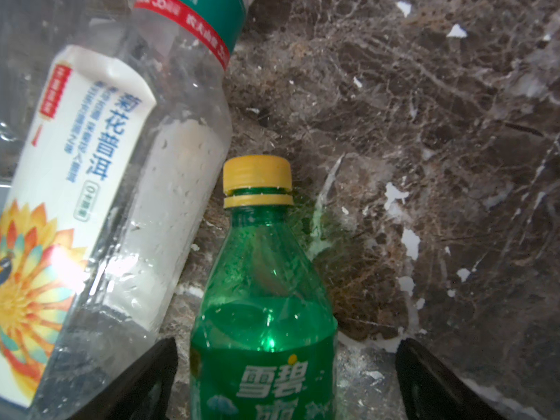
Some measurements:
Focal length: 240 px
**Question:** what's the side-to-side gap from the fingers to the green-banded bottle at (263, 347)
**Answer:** Left 6 mm.

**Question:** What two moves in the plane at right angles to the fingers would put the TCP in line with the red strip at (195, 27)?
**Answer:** Left 33 mm; up 108 mm.

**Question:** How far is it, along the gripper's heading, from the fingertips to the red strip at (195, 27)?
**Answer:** 51 mm.

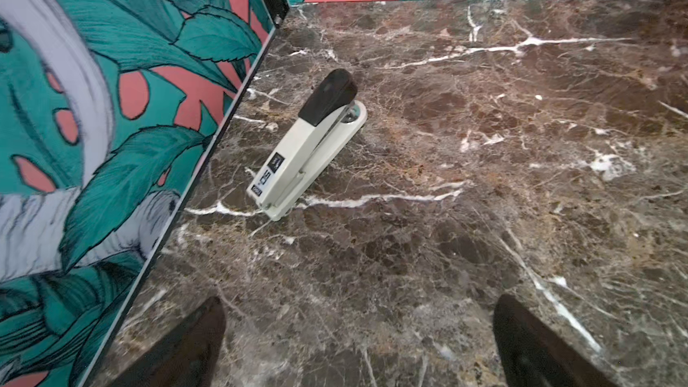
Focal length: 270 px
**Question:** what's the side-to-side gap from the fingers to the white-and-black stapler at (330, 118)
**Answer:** Left 22 mm.

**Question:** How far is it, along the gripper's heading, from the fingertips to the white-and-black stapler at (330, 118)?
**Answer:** 193 mm.

